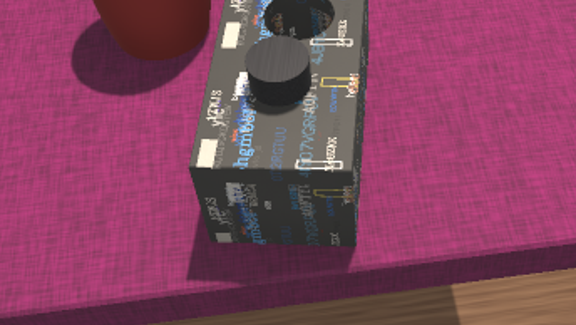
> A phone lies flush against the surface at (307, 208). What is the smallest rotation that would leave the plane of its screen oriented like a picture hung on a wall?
0°.
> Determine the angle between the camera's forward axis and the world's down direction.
38°.
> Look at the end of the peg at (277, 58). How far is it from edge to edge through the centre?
3.1 centimetres.
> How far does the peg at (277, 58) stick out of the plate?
1.7 centimetres.
